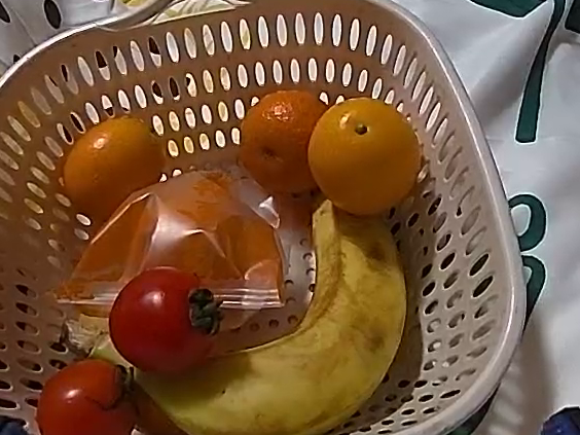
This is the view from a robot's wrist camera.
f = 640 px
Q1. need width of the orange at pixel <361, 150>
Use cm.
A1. 3.7 cm

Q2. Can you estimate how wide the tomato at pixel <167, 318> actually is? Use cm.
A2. 2.9 cm

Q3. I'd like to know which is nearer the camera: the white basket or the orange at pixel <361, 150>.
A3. the orange

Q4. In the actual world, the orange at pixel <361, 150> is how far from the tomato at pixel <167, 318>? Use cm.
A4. 8.0 cm

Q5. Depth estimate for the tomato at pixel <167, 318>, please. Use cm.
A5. 16.3 cm

